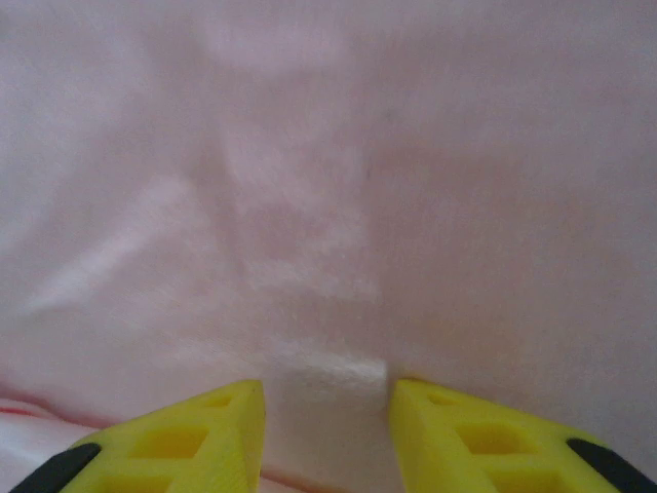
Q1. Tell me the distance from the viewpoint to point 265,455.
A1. 10.4 centimetres.

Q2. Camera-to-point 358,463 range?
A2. 9.6 centimetres.

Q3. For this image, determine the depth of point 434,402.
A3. 7.9 centimetres.

